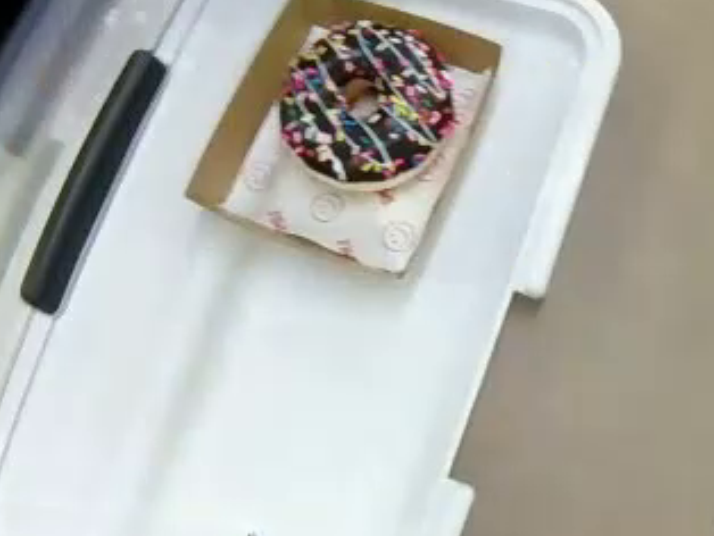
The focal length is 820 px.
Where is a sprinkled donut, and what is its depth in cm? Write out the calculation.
Location: (369, 114)
Edges: (305, 164), (426, 44)
Span in the image = √((426 − 305)² + (164 − 44)²) = 170 px
True span ≈ 9.0 cm
Distance = focal length × true span / span in the image = 820 × 9.0 / 170 = 43.4 cm
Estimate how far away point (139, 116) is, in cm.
25.5
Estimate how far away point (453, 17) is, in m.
0.461
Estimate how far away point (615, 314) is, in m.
0.426
